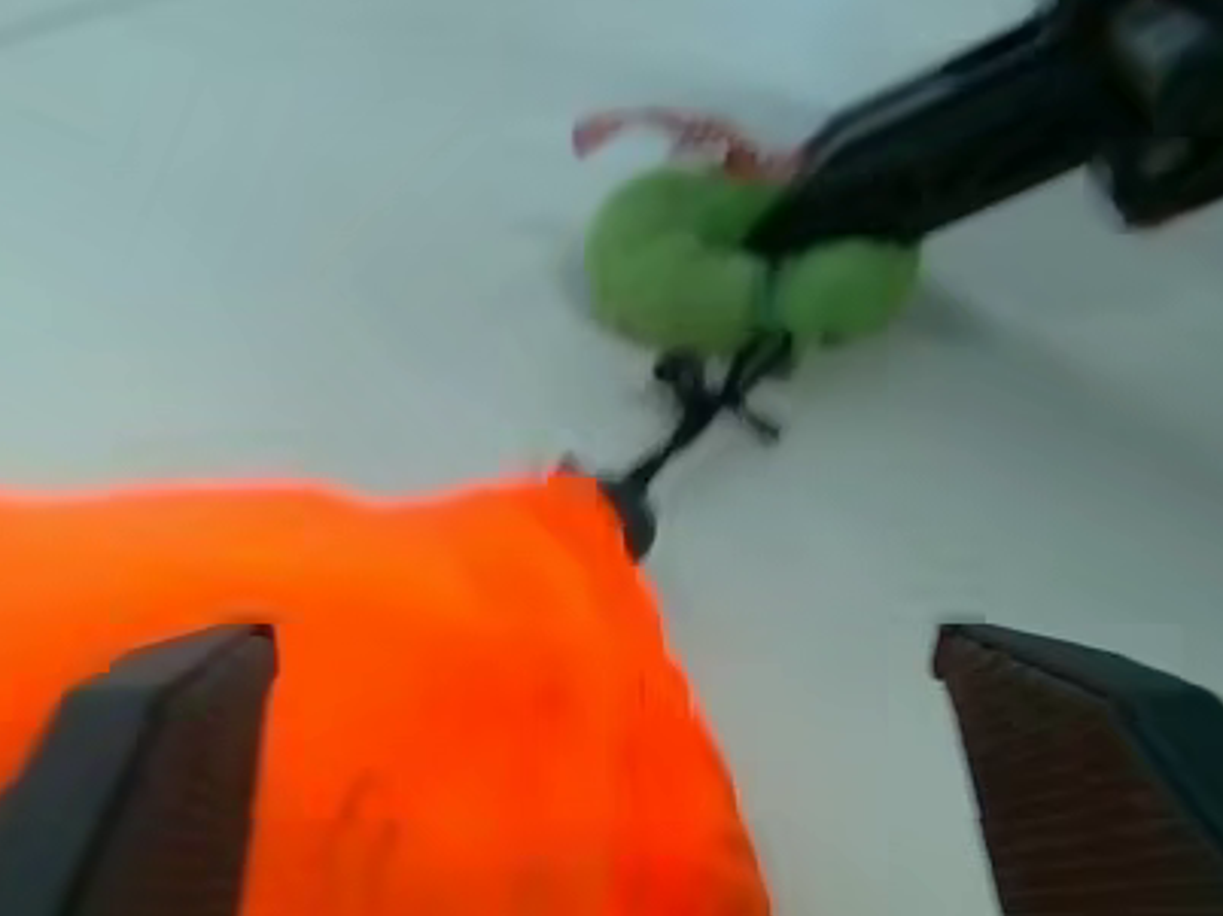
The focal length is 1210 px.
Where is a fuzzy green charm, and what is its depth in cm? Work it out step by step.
Pixel: (676, 284)
Edges: (585, 243), (911, 290)
Size in pixels = sqrt((911 - 585)^2 + (290 - 243)^2) = 329 px
Physical size: about 7.0 cm
Depth = focal length * physical size / size in pixels = 1210 * 7.0 / 329 = 25.7 cm
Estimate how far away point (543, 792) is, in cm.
14.6
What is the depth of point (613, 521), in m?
0.194
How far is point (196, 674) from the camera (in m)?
0.088
